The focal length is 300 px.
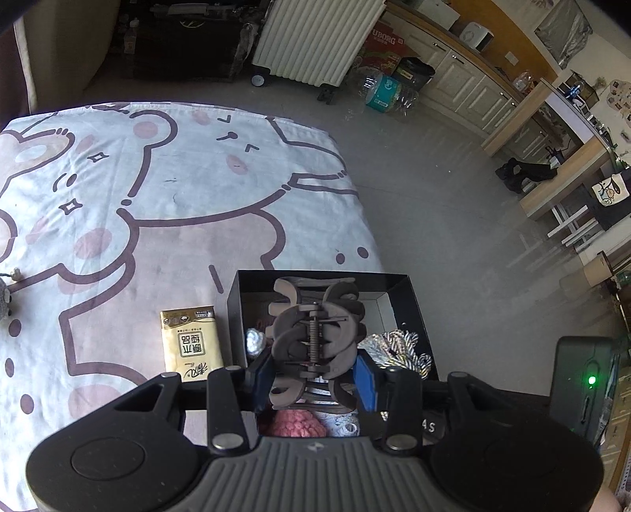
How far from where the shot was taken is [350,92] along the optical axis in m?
1.13

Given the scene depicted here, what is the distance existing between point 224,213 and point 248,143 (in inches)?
6.67

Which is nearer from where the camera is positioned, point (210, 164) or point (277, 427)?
point (277, 427)

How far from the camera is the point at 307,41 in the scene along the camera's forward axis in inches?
29.80

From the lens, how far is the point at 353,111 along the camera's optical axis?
1.05 m

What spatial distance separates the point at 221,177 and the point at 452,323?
0.64m

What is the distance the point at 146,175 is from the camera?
1.117 ft

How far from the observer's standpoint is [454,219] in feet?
3.10

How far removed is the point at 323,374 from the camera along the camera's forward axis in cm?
14.4

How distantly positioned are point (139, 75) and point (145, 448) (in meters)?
1.10

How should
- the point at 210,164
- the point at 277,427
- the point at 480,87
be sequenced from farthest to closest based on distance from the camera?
the point at 480,87 → the point at 210,164 → the point at 277,427

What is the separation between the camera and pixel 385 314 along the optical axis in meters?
0.38

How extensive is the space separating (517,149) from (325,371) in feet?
9.23

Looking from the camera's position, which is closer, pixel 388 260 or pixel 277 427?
pixel 277 427

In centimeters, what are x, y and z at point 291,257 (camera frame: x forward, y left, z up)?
(37.1, 2.9, 3.8)

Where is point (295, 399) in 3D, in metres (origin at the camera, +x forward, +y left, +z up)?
(0.146, 0.010, -0.058)

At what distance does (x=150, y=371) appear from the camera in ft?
0.81

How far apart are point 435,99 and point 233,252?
6.186 ft

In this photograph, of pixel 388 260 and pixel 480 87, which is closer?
pixel 388 260

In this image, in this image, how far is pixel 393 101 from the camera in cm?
107.6

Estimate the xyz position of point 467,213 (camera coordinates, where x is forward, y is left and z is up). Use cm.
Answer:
(102.1, -60.0, 29.4)

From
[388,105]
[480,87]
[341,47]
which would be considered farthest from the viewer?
[480,87]

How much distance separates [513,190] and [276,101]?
60.75 inches
